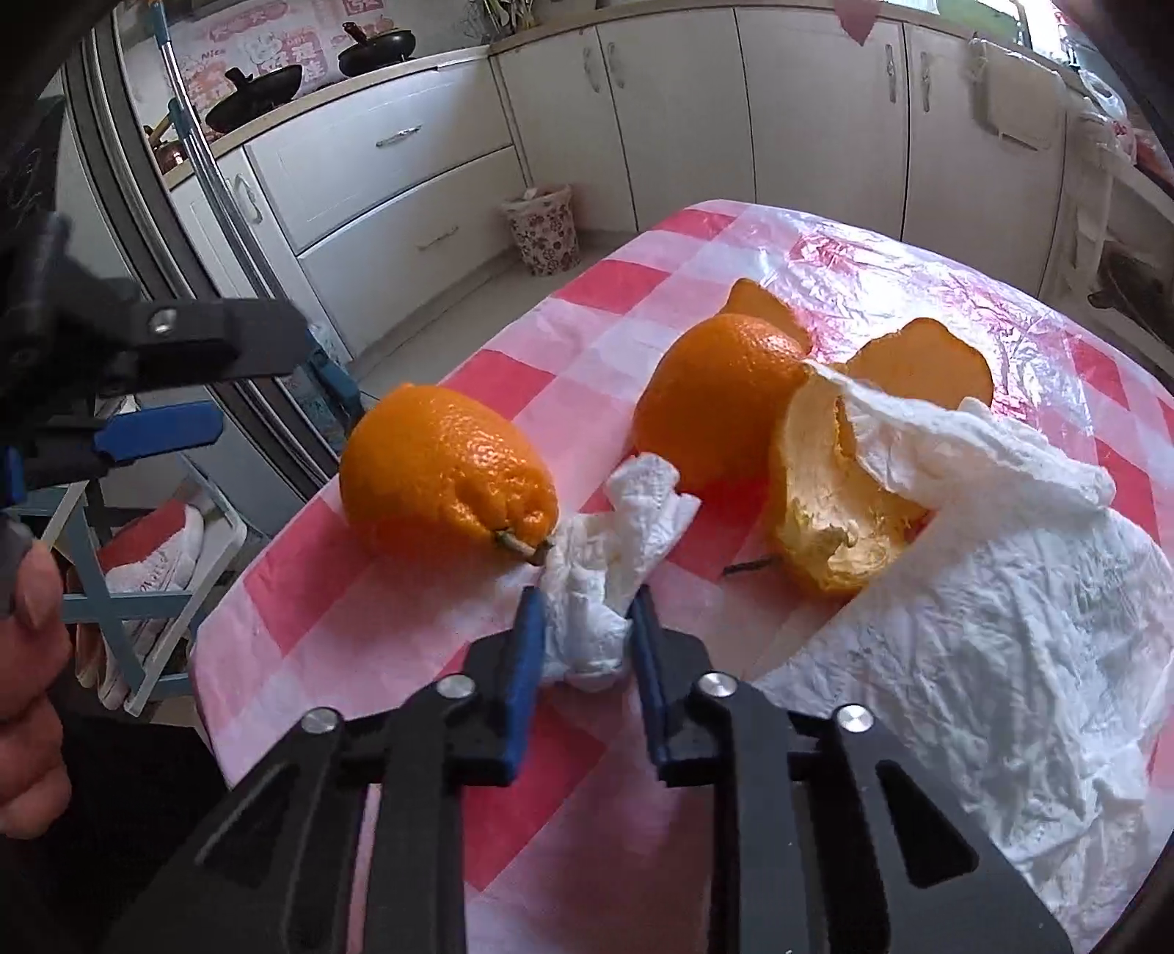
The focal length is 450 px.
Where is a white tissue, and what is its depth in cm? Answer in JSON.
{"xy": [601, 558], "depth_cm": 12.6}
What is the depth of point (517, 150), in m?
1.107
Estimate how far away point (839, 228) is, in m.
0.267
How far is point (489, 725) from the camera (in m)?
0.072
